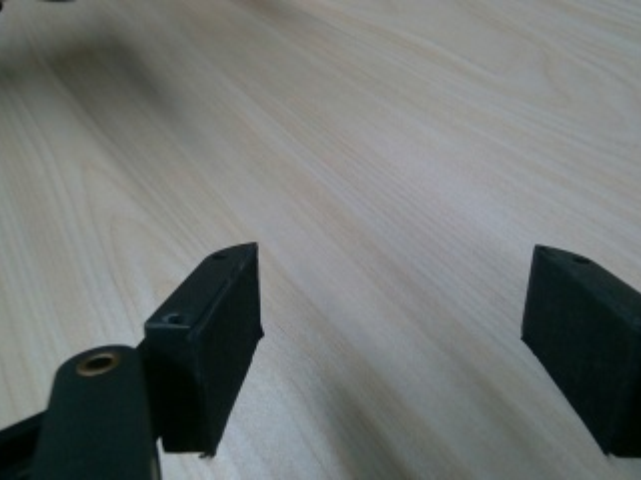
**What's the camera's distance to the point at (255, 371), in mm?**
134mm

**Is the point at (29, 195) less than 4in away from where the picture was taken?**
nope

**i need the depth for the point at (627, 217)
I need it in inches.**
5.3in

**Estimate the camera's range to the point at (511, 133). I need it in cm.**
16.2cm

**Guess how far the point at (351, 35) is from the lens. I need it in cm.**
21.9cm

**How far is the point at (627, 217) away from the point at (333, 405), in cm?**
11.0cm

